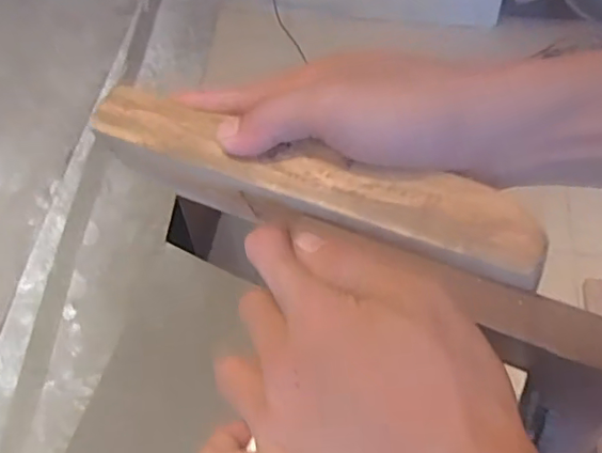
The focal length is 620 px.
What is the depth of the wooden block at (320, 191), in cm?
29.0
